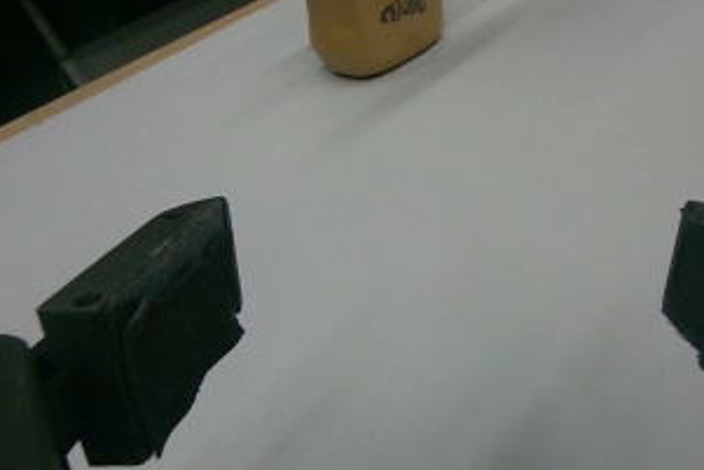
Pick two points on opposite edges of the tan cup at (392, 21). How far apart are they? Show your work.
Real size ≈ 7.9 cm
Endpoints: (309, 21), (440, 21)
Size in pixels = 440 - 309 = 131 px
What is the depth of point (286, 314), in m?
0.185
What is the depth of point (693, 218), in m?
0.087
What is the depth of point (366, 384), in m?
0.157
